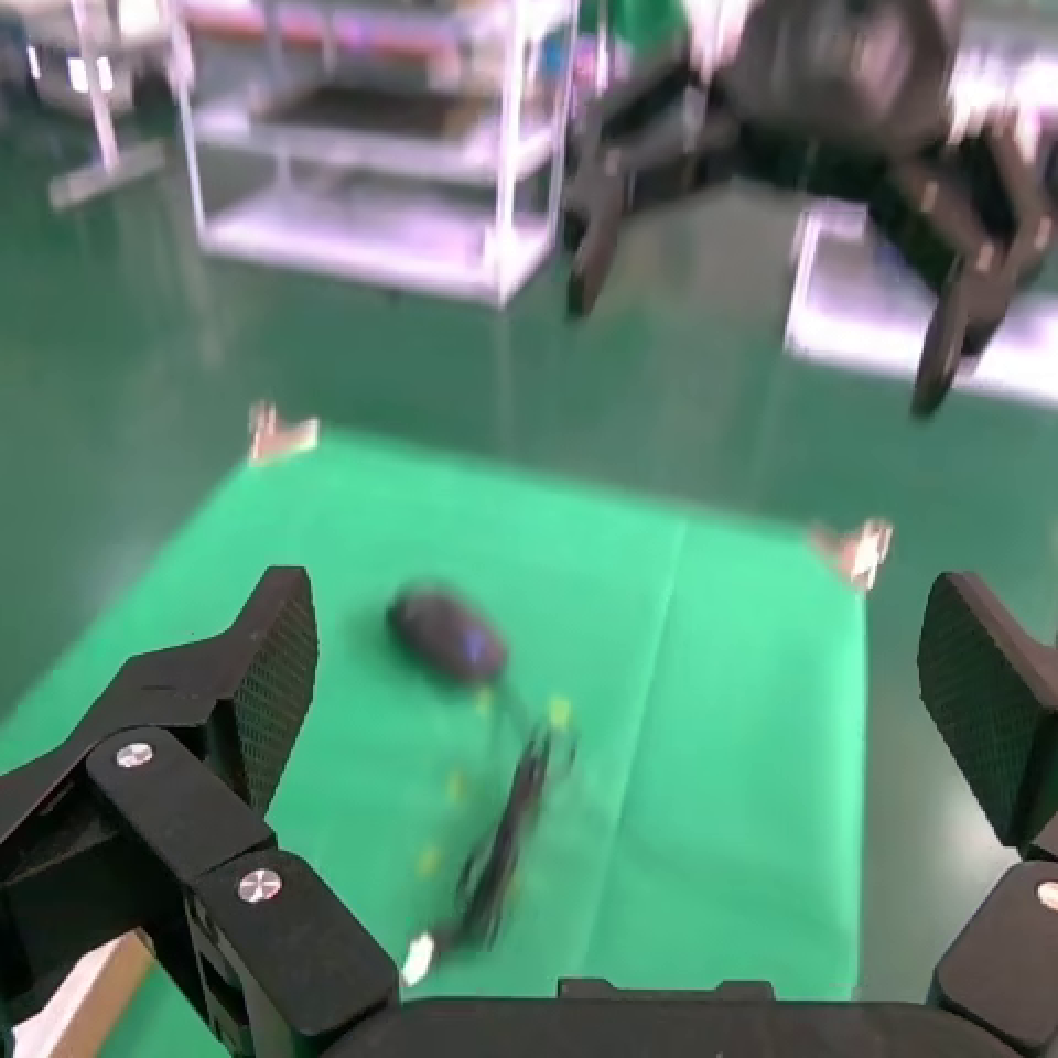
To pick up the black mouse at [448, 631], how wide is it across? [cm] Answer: 5.4 centimeters.
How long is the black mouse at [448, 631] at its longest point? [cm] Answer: 9.4 centimeters.
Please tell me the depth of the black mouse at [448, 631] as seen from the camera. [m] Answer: 0.648 meters.
